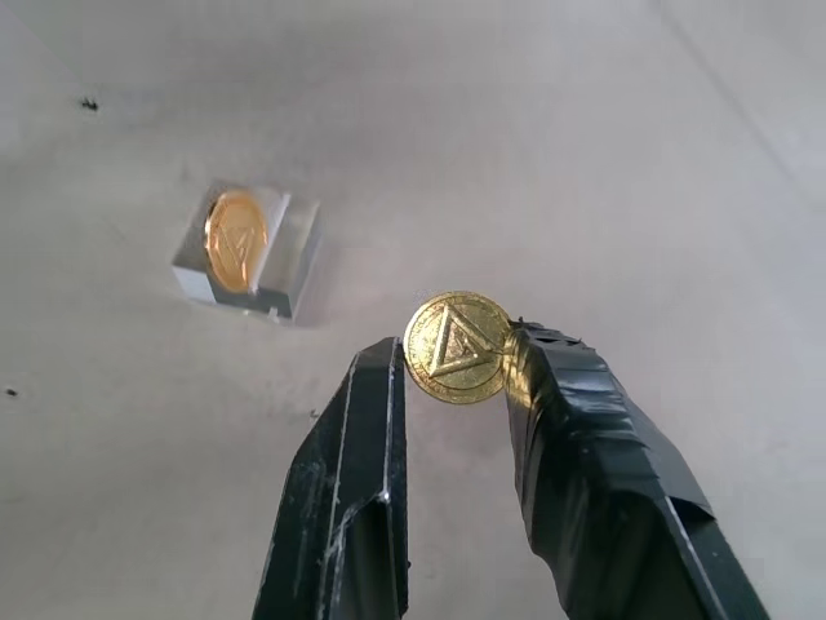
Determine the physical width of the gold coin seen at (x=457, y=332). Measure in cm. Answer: 1.9 cm.
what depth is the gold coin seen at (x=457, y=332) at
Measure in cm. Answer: 9.9 cm.
